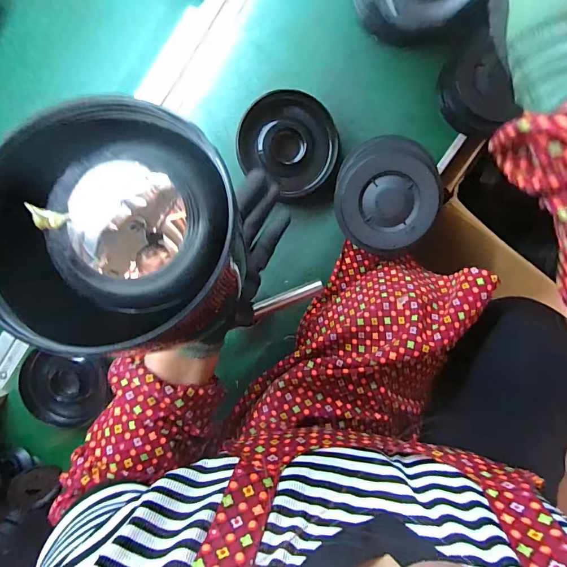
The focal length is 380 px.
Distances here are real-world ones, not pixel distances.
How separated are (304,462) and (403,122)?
427 millimetres

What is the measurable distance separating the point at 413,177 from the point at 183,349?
0.314 meters

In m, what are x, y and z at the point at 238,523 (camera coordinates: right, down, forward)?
(-0.030, 0.161, 0.255)

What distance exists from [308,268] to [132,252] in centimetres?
33.8

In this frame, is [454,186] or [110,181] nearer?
[110,181]

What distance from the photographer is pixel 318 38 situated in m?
0.488

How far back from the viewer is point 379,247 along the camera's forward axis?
0.456 meters

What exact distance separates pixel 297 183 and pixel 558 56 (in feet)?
0.950

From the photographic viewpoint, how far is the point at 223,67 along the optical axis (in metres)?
0.501

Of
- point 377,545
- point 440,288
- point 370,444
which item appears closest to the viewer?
point 377,545

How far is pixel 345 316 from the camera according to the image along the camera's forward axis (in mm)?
464

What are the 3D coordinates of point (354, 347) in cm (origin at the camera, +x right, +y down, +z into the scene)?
(8.2, 7.3, 43.5)

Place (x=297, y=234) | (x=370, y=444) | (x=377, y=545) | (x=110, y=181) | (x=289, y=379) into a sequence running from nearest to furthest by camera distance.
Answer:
1. (x=110, y=181)
2. (x=377, y=545)
3. (x=370, y=444)
4. (x=289, y=379)
5. (x=297, y=234)

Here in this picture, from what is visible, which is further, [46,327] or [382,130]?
[382,130]

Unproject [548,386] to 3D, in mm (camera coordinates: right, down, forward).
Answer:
(275, 106, 394)

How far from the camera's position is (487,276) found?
40.9 centimetres

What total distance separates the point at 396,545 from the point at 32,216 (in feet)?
0.966

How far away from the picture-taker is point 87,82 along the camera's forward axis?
50.7cm

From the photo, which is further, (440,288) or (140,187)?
(440,288)

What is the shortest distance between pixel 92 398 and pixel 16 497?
0.163 metres

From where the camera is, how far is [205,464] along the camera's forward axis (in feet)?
1.005

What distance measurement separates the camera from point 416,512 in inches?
10.60

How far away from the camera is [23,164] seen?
193 mm
